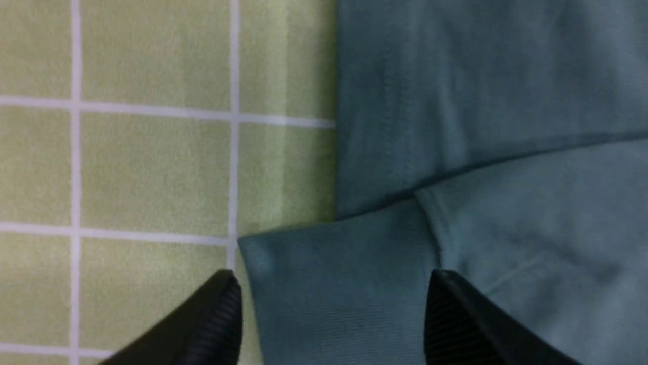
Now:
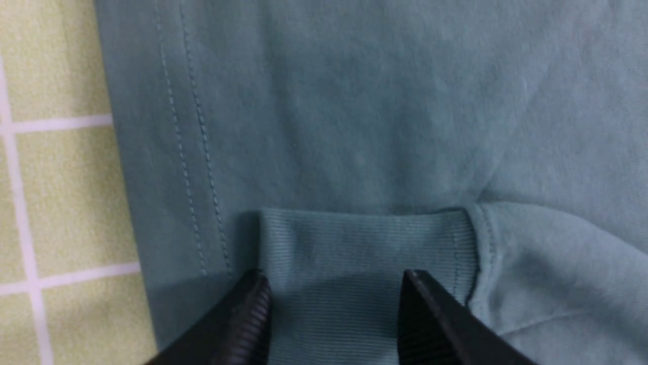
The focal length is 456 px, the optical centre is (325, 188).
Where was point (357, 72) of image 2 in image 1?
out of view
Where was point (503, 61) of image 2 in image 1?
out of view
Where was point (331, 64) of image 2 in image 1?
out of view
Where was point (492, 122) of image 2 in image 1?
out of view
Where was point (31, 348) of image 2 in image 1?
out of view
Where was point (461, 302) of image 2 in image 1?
on the gripper
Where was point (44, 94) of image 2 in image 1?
out of view
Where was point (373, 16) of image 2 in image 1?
out of view
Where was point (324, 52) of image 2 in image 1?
out of view
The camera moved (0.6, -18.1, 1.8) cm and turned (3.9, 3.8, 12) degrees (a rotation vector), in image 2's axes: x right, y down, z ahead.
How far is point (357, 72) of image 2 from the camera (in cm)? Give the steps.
In image 1: out of view, so can't triangulate
Depth by eye ≈ 12.7 cm
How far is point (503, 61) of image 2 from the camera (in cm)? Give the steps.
In image 1: out of view, so can't triangulate
Depth by eye ≈ 13.1 cm
